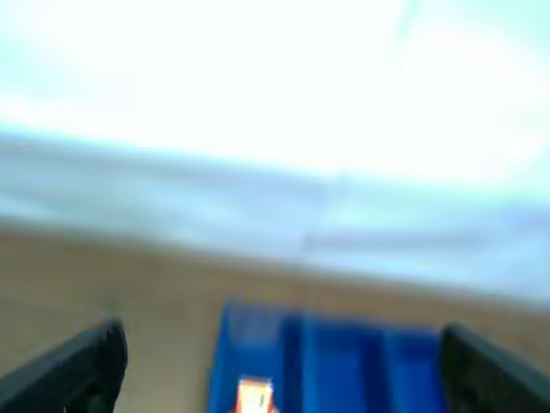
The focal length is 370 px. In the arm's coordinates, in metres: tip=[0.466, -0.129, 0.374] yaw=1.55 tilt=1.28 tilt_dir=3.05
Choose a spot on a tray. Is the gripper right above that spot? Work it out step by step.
Tray: at (329, 367)
Where the gripper would land: below the image
Error right in the image ≈ 0.158 m
Error up in the image ≈ 0.163 m
Image right, in the arm's axes = (cos(yaw), sin(yaw)) = (cos(1.55), sin(1.55)) = (0.021, 1.000)
Image up, in the arm's axes = (-sin(yaw), cos(yaw)) = (-1.000, 0.021)
Move = error right * image right + error up * image up = 0.158 * (0.021, 1.000) + 0.163 * (-1.000, 0.021) = (-0.160, 0.161) m
Target = tip + move = (0.466, -0.129) + (-0.160, 0.161) = (0.306, 0.032) m
Length of the move = sqrt((-0.160)^2 + 0.161^2) = 0.227 m
Lined up (within 0.02 m)? 0.227 >= 0.02, so no
